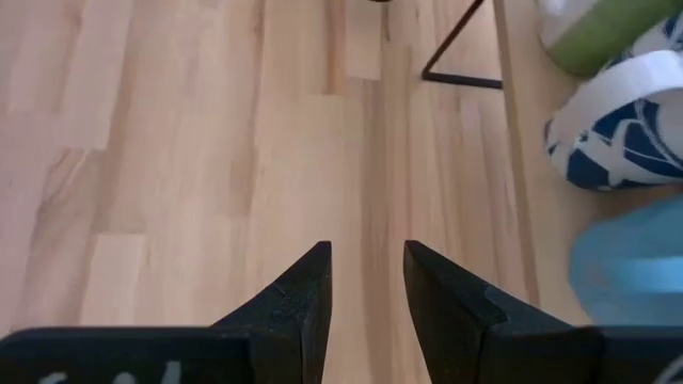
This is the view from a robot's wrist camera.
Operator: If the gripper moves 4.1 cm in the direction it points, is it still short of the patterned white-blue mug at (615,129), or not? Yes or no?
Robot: yes
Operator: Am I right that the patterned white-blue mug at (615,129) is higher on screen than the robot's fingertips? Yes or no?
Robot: Yes.
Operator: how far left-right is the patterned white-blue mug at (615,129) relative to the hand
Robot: Best guess: 13.0 cm to the right.
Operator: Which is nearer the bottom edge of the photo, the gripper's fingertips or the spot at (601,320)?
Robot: The spot at (601,320) is closer to the bottom edge than the gripper's fingertips.
